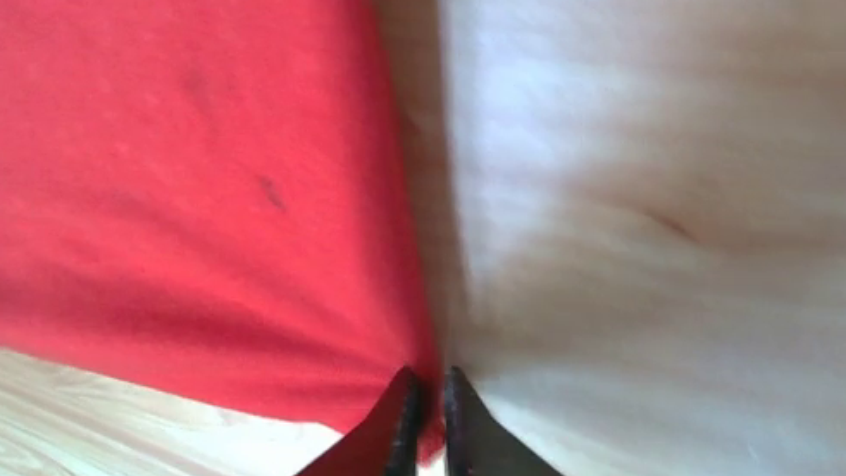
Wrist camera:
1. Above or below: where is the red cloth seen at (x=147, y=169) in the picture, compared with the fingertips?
Above
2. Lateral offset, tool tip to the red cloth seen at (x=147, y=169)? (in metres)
left 0.07
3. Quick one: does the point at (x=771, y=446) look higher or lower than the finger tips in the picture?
Lower
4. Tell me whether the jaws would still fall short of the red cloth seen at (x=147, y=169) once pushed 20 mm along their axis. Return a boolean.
True
